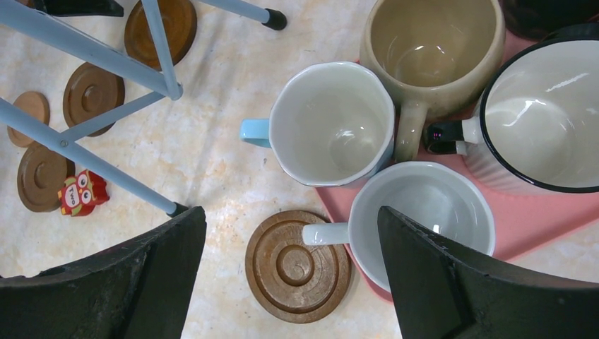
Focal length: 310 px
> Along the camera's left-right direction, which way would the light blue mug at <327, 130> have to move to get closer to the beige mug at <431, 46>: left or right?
right
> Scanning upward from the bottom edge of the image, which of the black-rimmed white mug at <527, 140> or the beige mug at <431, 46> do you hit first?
the black-rimmed white mug
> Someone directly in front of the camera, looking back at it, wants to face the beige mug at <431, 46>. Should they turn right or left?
left
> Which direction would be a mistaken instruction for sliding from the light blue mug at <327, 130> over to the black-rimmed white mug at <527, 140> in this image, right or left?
left
